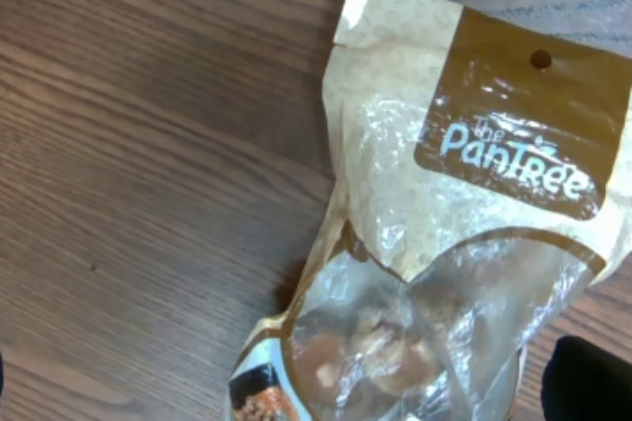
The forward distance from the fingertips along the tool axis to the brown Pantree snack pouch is 12.2 centimetres.
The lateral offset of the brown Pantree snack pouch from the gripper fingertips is 9.6 centimetres right.
